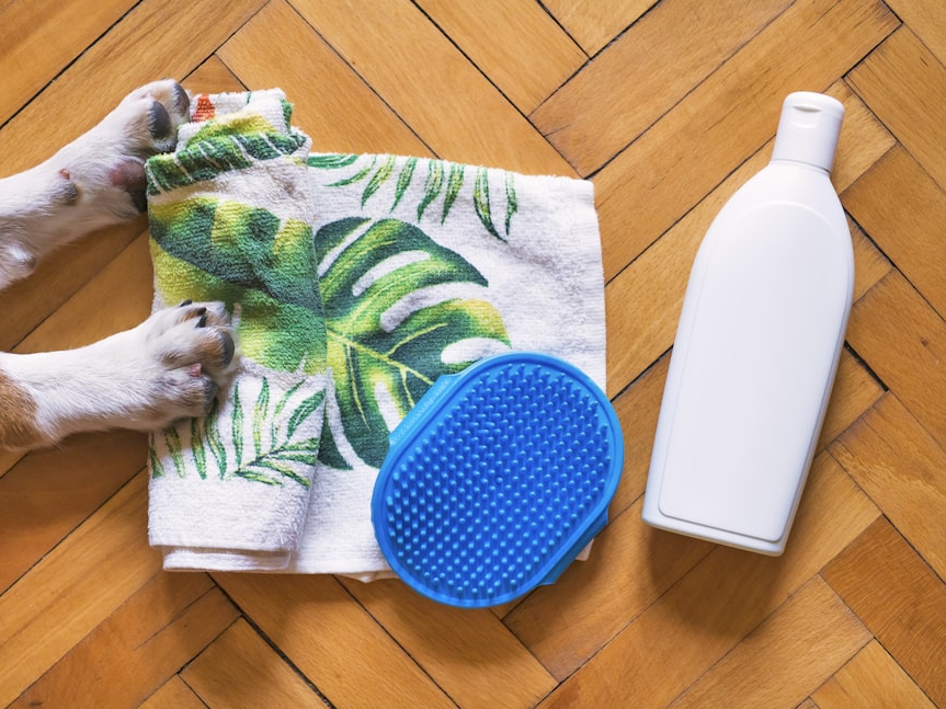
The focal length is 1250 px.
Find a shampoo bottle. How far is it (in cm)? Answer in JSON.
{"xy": [758, 345], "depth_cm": 56.6}
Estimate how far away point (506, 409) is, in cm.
57.5
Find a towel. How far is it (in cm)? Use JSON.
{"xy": [386, 313], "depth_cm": 59.2}
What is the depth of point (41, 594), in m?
0.606
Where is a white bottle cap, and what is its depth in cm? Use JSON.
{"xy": [808, 129], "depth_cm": 57.0}
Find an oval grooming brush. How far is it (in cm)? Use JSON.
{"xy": [497, 479], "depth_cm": 57.4}
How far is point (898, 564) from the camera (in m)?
0.605
